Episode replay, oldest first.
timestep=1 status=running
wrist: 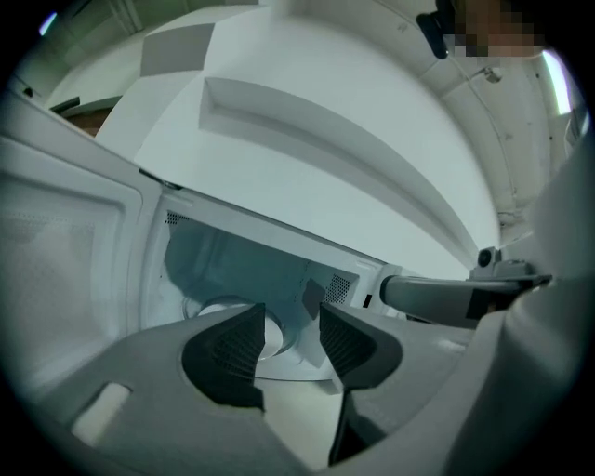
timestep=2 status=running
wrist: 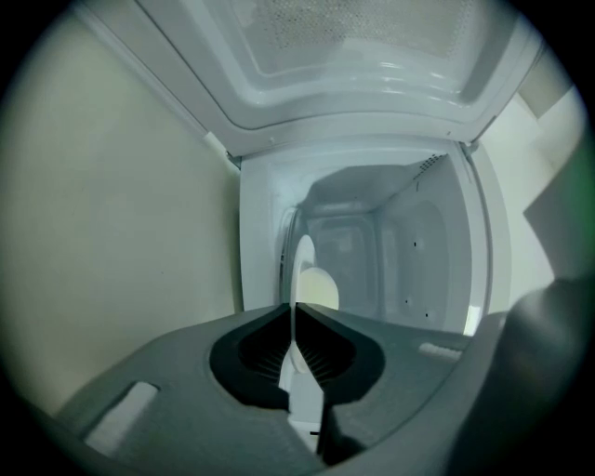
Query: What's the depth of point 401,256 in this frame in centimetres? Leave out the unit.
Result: 23.3
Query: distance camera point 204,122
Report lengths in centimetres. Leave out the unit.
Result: 6.9
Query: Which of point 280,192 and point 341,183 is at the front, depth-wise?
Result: point 280,192
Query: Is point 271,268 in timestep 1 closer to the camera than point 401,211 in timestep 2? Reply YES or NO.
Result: NO.
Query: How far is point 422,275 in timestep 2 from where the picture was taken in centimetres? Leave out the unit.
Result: 16.8
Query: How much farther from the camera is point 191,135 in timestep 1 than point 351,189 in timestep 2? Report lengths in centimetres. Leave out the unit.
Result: 18.5
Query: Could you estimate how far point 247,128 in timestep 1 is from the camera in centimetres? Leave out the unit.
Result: 48.8
